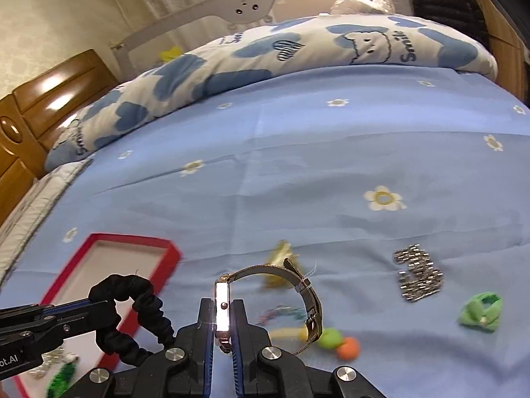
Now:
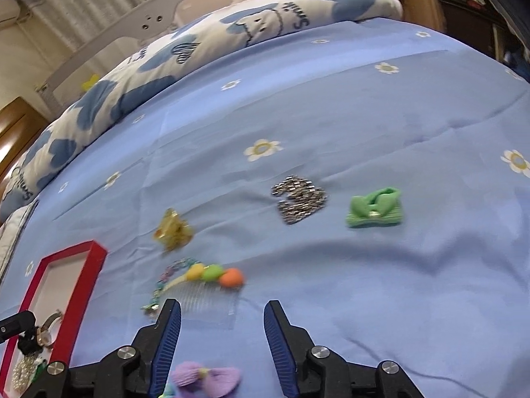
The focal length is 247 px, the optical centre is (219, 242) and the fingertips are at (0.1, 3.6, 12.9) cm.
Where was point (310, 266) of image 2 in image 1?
[421, 355]
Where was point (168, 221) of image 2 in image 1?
[279, 254]
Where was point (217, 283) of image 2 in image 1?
[334, 352]
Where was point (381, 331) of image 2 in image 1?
out of view
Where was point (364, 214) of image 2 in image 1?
[476, 318]
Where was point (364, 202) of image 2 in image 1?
[480, 306]
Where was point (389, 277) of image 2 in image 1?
[477, 382]
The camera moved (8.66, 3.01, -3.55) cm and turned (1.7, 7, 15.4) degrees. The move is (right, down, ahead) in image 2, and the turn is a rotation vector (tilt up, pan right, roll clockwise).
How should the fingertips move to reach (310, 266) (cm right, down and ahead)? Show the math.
In image 1: (421, 355)
Lens distortion: too large to triangulate
Estimated depth ≈ 17.8 cm
Right of the camera ≈ 6.9 cm
Down from the camera ≈ 1.8 cm
Offset = (right, down, depth) − fingertips = (6.9, 1.8, 17.8) − (0.1, 3.6, 12.9) = (6.8, -1.8, 4.9) cm
Between the fingers? no
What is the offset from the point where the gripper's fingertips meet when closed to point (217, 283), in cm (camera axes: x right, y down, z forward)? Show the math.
In image 1: (334, 352)
Lens distortion: too large to triangulate
Estimated depth ≈ 20.2 cm
Right of the camera = (x − centre x) × depth / focal length = (217 − 219) × 20.2 / 247 = -0.2 cm
Down from the camera = (y − centre y) × depth / focal length = (283 − 242) × 20.2 / 247 = 3.4 cm
Offset = (right, down, depth) − fingertips = (-0.2, 3.4, 20.2) − (0.1, 3.6, 12.9) = (-0.3, -0.2, 7.3) cm
Between the fingers? no
